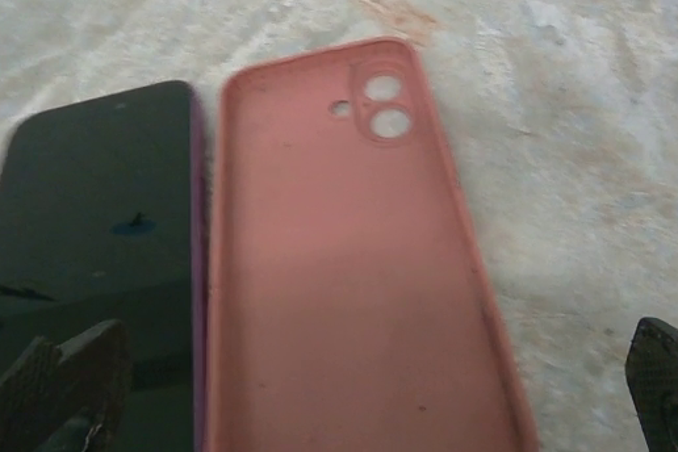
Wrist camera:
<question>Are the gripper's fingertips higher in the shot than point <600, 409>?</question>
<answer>Yes.</answer>
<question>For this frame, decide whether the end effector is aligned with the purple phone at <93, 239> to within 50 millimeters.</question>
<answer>No.</answer>
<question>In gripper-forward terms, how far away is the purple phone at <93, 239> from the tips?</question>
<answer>5.7 centimeters or so.</answer>
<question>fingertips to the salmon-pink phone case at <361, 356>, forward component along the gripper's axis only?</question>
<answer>About 2.9 centimeters along the axis.</answer>
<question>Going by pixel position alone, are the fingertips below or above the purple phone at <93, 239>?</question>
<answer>In the picture, the fingertips are below the purple phone at <93, 239>.</answer>
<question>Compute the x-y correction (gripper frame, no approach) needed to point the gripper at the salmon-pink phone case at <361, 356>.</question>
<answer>Move 0.4 centimeters to the left and 3.3 centimeters down.</answer>
